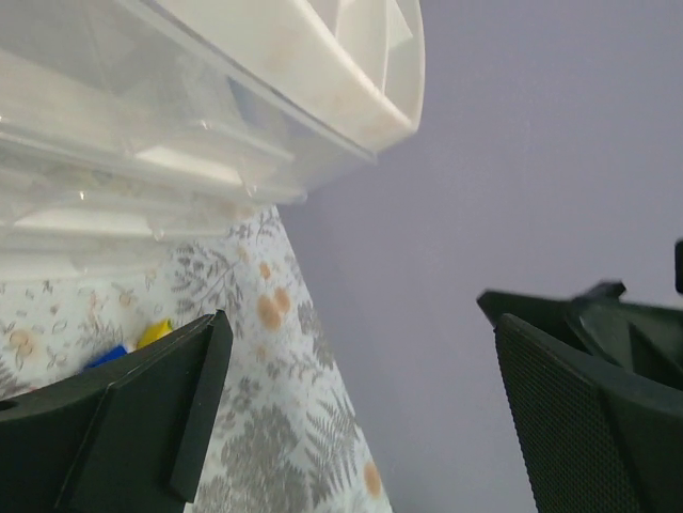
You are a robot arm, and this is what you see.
**Question:** What's the distance to the surface at (375, 48) from the camera position? Give it in cm. Reply in plain English.
**Answer:** I'd say 26.8 cm.

**Question:** More than 70 cm between the camera and the surface at (216, 488)?
**Answer:** no

**Question:** Find the depth of the surface at (195, 398). Give it in cm. Reply in plain English.
**Answer:** About 12.1 cm from the camera.

**Question:** Where along the depth axis is the surface at (443, 368), counting from the camera? Give it in cm. Reply in plain English.
**Answer:** Maybe 61.3 cm.

**Question:** How far away does the surface at (461, 298) sit from the point where this was shot? Give it in cm. Reply in plain English.
**Answer:** Depth: 60.3 cm.

